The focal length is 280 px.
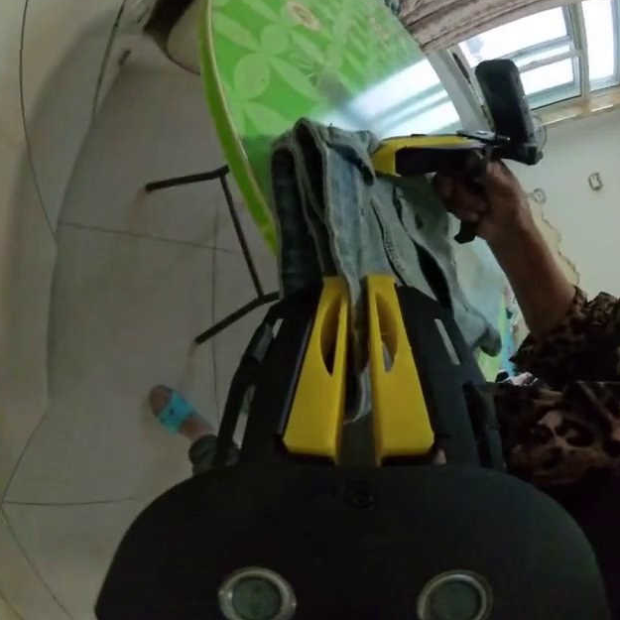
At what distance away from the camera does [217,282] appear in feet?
3.687

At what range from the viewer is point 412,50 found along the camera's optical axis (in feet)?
1.907

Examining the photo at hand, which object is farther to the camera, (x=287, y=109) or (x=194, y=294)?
(x=194, y=294)

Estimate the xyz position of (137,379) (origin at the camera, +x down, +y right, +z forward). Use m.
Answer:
(0.245, -0.592, 0.854)

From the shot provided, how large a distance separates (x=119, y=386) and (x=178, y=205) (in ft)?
2.295

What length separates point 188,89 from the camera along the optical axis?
101.6 cm

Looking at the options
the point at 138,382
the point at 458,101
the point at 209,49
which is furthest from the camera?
the point at 458,101

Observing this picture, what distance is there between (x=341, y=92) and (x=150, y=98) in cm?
116.9

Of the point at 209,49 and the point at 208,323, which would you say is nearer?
the point at 209,49

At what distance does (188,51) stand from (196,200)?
30.22 inches

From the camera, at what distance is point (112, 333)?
31.90 inches

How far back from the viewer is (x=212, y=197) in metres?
1.125

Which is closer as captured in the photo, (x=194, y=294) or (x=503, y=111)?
(x=503, y=111)

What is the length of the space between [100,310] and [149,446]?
1.583 ft

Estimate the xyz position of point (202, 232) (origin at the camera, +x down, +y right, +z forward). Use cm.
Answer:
(-30.7, -44.8, 108.4)

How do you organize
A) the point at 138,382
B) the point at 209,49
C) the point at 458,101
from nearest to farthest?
the point at 209,49, the point at 138,382, the point at 458,101

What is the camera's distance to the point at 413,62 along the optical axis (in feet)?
1.790

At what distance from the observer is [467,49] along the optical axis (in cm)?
171.1

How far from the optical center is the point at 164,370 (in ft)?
3.049

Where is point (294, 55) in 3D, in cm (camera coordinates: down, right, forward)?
(-25.7, -2.6, 21.0)

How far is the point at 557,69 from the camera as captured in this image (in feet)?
5.011

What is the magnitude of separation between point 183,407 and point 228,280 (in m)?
0.537

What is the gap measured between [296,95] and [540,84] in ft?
13.066
